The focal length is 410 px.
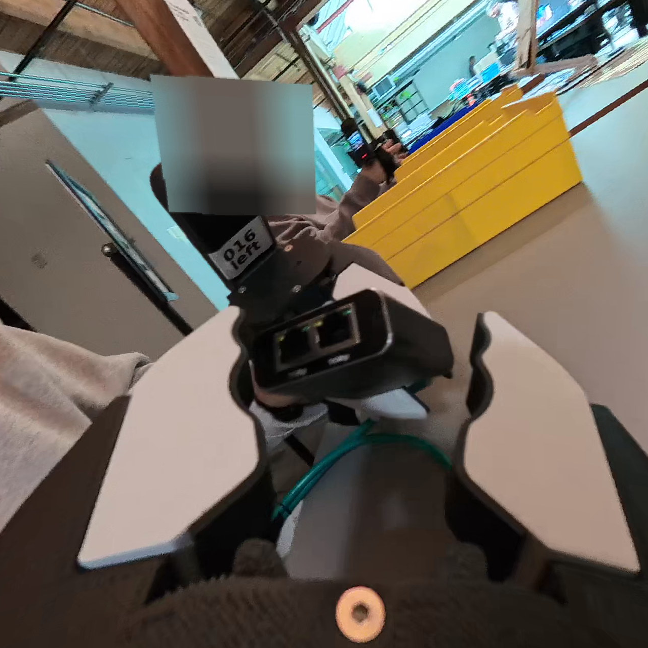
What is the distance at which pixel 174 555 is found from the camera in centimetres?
6.3

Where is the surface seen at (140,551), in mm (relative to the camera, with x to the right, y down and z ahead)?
(-27, 34, 63)

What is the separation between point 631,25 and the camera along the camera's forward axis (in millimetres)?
3324

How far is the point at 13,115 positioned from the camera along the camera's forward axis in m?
3.98

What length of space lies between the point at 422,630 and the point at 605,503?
0.130 ft

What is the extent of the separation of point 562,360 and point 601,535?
198 mm

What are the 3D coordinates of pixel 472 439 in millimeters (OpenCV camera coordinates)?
(30, 23, 77)

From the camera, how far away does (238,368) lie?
3.97 inches

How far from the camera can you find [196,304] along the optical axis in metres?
4.32

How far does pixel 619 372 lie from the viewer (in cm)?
19.5

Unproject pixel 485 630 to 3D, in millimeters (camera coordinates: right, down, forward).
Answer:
(20, 37, 47)

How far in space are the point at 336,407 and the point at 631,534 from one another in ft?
0.70

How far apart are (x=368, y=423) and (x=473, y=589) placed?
0.26 metres

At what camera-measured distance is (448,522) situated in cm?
7.8

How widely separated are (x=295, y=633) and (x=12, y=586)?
0.04m

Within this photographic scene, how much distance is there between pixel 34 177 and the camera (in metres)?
4.19

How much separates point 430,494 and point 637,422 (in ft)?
0.35

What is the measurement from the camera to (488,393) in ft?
0.29
